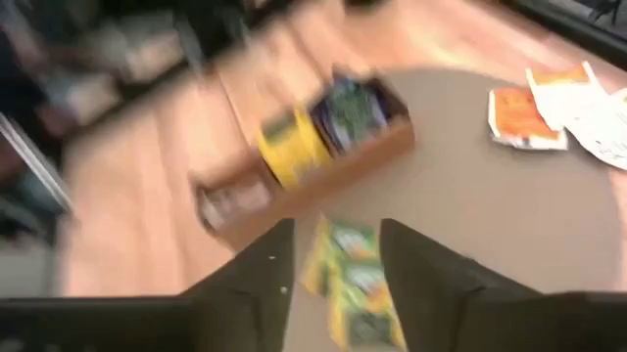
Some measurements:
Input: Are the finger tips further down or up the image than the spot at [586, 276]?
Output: Up.
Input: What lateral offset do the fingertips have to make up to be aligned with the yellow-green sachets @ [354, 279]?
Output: Right by 3.0 cm.
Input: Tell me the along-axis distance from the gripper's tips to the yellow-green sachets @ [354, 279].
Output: 15.4 cm.
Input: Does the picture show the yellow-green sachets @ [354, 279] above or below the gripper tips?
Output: Below.
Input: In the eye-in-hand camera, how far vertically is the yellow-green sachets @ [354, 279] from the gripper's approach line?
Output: Down by 14.1 cm.
